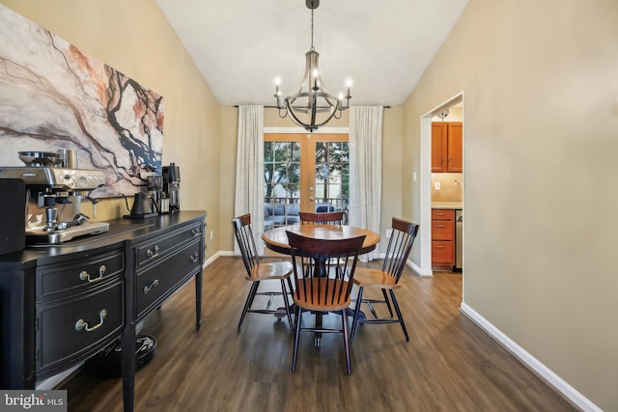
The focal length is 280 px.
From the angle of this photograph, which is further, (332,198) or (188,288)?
(332,198)

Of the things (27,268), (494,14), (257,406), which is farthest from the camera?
(494,14)

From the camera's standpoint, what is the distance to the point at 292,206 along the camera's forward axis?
184 inches

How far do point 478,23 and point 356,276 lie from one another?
2425 mm

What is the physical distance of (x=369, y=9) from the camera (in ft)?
9.24

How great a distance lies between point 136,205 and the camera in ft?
6.98

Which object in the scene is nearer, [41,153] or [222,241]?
[41,153]

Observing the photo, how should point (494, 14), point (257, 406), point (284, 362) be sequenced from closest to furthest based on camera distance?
point (257, 406)
point (284, 362)
point (494, 14)

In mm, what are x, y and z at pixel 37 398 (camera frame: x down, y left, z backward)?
(780, 1103, -1146)

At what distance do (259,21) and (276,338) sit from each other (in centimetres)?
312

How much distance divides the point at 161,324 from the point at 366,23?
3.52 meters

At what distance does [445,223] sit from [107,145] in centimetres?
383

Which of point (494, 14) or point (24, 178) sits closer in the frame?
point (24, 178)

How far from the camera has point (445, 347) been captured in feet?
6.73

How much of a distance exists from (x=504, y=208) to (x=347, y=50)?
2495 mm

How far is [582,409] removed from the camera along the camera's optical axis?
4.85ft

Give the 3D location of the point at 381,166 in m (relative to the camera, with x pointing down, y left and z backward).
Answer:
(-0.63, -1.16, -4.49)

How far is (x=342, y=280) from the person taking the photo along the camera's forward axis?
6.22ft

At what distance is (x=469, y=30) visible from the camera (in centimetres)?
260

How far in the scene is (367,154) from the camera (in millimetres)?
4434

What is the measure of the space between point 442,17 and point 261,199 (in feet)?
10.6

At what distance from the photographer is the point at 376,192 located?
4.44m

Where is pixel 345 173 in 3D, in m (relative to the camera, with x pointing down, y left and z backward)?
(-0.54, -0.59, -4.61)
